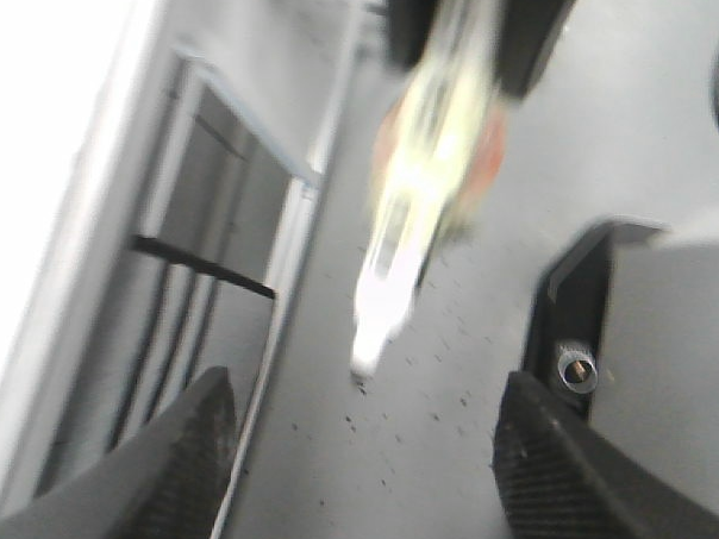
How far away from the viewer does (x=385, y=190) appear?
4.81 inches

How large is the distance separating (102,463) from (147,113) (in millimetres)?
292

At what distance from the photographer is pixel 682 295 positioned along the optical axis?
681 millimetres

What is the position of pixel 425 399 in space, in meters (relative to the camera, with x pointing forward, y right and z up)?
(1.024, 0.114, -0.224)

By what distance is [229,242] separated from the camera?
113.8cm

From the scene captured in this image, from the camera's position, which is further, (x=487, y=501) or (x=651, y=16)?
(x=651, y=16)

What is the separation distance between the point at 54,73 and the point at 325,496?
0.891 meters

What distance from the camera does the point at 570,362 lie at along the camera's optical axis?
2.739 feet

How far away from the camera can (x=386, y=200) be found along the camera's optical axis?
12.2cm

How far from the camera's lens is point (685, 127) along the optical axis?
40.62 inches

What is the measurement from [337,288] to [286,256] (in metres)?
0.410

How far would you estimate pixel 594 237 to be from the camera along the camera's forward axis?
3.034 feet

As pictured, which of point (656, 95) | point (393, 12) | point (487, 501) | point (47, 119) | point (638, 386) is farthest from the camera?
point (656, 95)

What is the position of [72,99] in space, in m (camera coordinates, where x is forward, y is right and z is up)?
(0.285, -0.139, 0.082)

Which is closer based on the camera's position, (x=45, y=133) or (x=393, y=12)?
(x=393, y=12)

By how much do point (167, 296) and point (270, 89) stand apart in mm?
215

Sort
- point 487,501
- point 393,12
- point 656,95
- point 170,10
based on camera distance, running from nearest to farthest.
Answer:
point 393,12 < point 170,10 < point 487,501 < point 656,95

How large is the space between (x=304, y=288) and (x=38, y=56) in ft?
2.744

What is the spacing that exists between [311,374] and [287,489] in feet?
0.644

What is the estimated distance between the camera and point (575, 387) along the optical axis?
0.826 m

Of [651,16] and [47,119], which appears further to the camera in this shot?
[651,16]

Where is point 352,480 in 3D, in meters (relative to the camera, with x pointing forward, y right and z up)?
(1.021, -0.011, -0.358)

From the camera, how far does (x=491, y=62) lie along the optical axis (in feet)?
0.345
